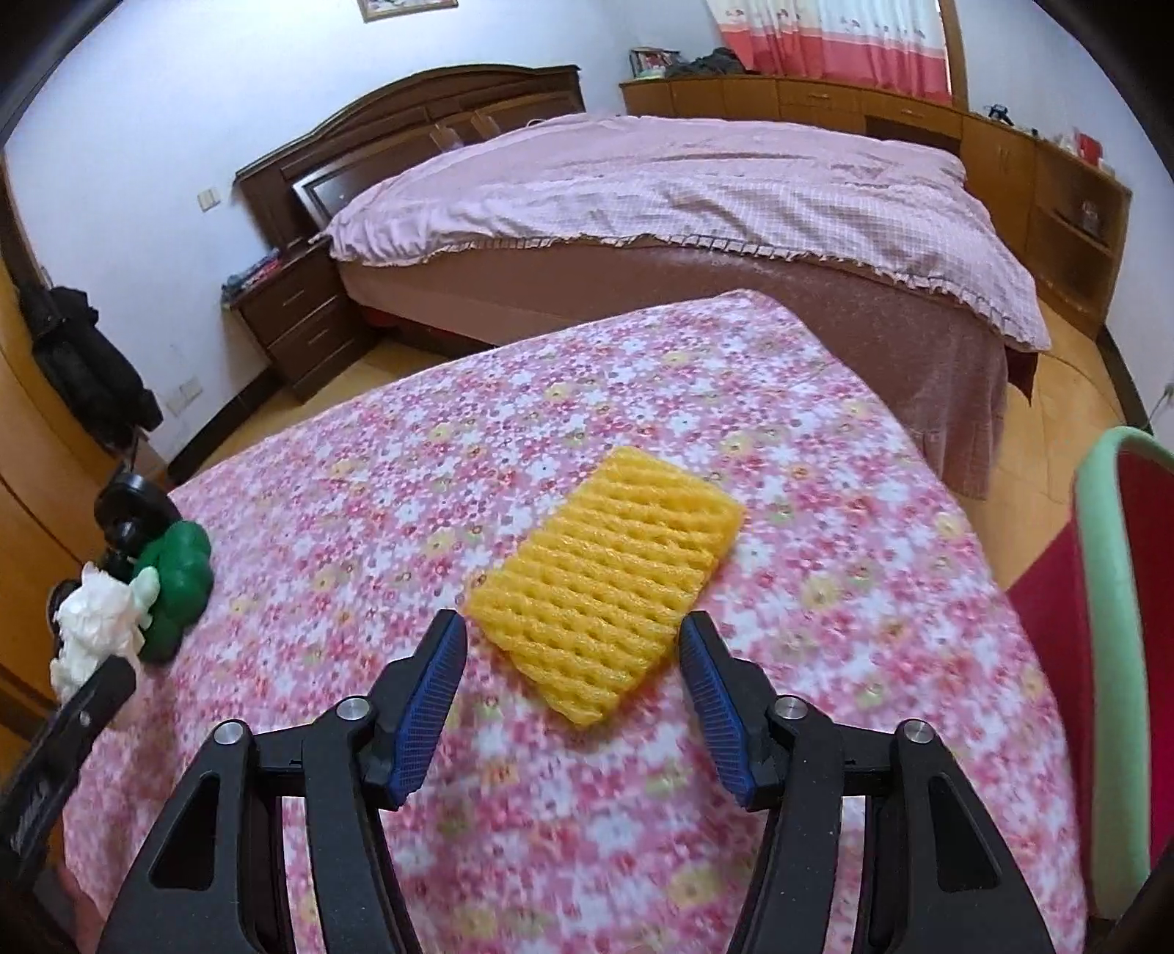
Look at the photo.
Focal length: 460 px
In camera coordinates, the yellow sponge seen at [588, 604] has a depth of 12 cm.
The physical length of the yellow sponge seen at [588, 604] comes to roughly 8 cm.
